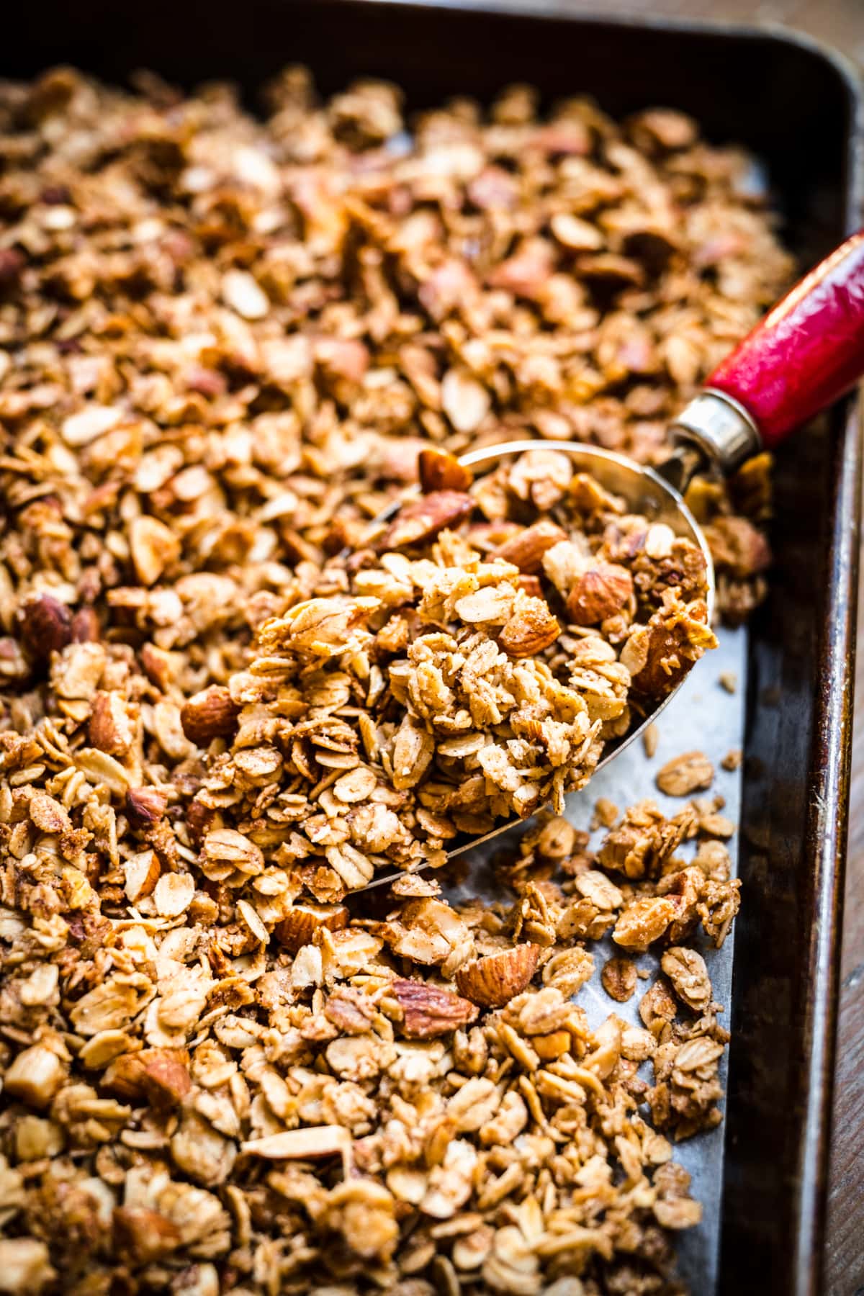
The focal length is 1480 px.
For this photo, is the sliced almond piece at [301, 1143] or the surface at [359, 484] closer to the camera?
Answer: The sliced almond piece at [301, 1143]
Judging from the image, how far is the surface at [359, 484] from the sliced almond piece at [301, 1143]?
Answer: 146 millimeters
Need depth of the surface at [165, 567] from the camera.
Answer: 320 millimeters
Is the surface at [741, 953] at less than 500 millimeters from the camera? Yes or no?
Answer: Yes
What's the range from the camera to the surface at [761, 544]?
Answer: 328 millimeters
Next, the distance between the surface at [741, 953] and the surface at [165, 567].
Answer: 144 millimeters
